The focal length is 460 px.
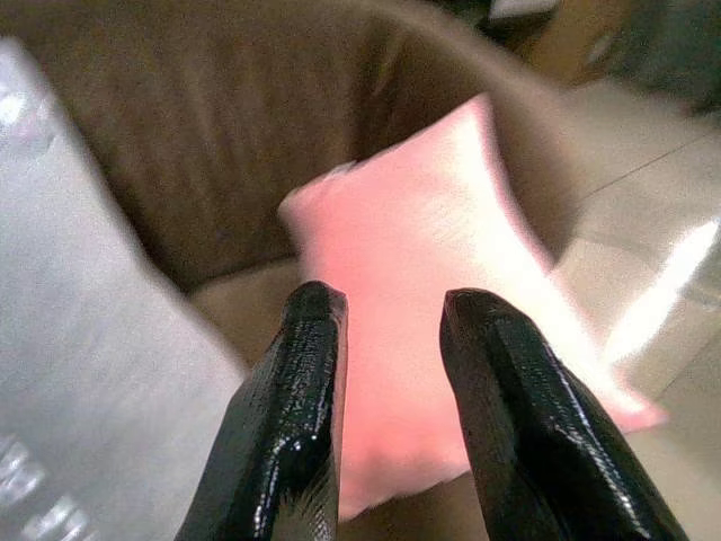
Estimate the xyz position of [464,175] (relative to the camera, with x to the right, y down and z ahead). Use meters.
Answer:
(0.103, -0.092, 0.457)

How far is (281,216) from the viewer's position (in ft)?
2.02

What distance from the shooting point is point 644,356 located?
977mm

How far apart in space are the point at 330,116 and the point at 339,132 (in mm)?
23

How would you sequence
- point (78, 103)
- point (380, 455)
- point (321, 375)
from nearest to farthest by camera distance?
point (321, 375)
point (380, 455)
point (78, 103)

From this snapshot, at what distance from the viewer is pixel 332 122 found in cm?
58.8

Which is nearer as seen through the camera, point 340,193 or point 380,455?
point 380,455

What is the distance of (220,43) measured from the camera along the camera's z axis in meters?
0.52

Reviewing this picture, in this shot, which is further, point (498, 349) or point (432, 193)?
point (432, 193)

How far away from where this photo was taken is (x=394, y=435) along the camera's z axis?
36.3 cm

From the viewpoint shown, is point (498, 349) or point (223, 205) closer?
point (498, 349)

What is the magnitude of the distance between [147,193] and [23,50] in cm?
16.9

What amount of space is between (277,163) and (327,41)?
16.2 cm

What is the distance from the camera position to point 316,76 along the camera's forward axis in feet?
1.86

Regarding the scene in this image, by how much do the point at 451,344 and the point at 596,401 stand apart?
0.112 ft

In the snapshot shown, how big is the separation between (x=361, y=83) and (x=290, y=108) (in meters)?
0.10

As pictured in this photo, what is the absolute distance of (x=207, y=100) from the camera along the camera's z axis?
529 mm

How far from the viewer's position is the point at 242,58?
1.756 ft

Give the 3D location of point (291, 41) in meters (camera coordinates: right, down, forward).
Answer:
(-0.086, -0.273, 0.550)

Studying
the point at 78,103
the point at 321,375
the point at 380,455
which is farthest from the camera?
the point at 78,103

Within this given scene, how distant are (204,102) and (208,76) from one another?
30mm

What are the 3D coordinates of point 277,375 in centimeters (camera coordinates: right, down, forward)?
(-1.2, 1.6, 6.5)

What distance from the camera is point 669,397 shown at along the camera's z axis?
911 millimetres
